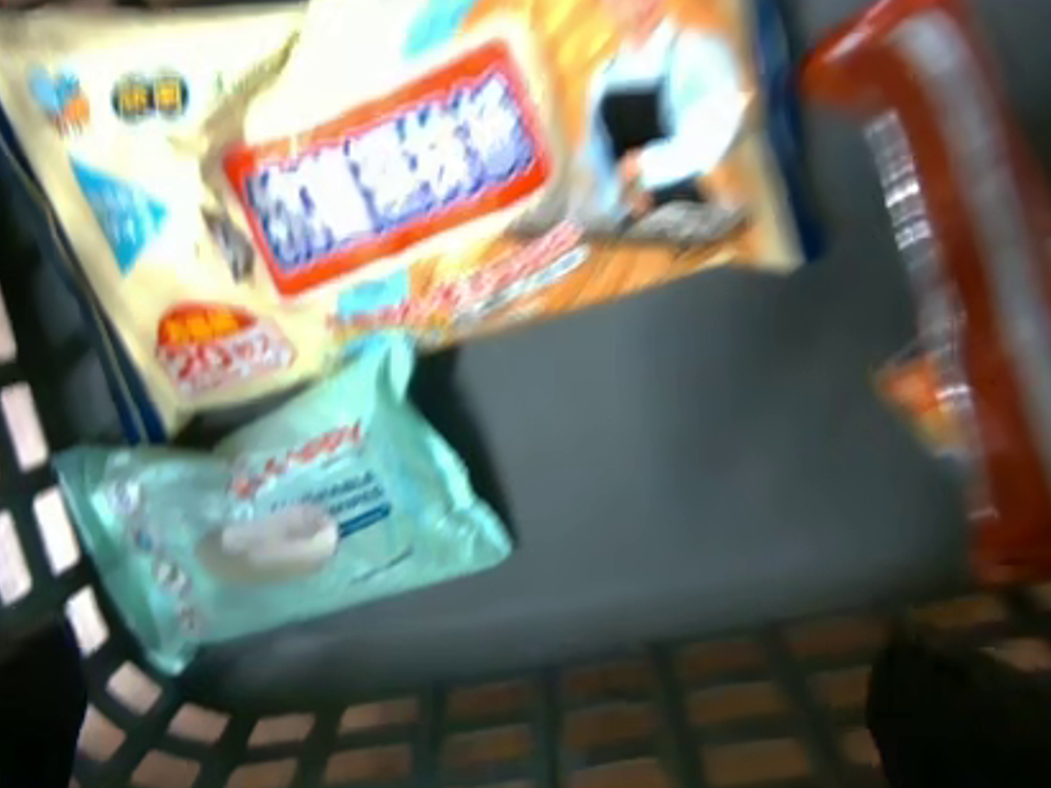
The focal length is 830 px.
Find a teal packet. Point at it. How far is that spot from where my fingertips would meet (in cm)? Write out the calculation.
Where the fingertips would meet: at (459, 666), depth ≈ 9.5 cm
Teal packet: at (254, 535), depth ≈ 25.5 cm
Ahead = object depth − fingertip depth = 25.5 − 9.5 = 16.0 cm
Right of the fingertips ≈ -6.5 cm
Down from the fingertips ≈ 1.7 cm
Total distance = √(ahead² + right² + down²) = √(16.0² + (-6.5)² + 1.7²) = 17.4 cm
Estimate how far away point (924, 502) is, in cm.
25.7
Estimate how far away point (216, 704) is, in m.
0.28
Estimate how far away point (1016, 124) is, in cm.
24.0
